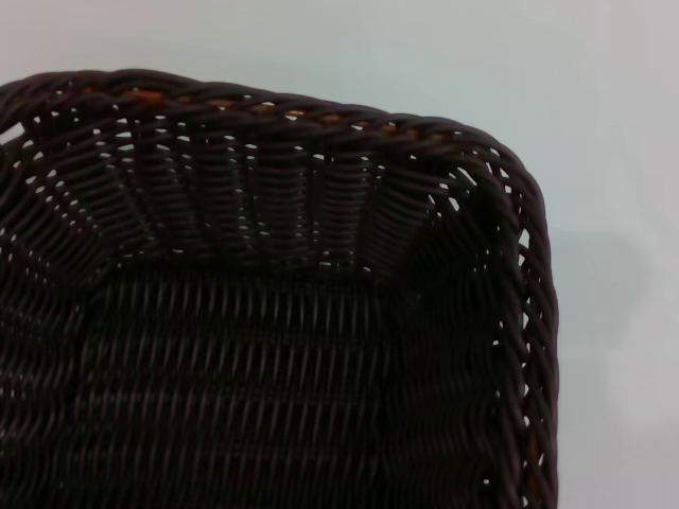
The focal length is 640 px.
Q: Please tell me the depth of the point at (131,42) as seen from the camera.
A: 38.2 cm
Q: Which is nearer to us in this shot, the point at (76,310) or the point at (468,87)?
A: the point at (76,310)
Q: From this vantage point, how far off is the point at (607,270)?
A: 35.0 cm
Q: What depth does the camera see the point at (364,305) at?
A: 32.1 cm
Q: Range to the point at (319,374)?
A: 31.0 cm
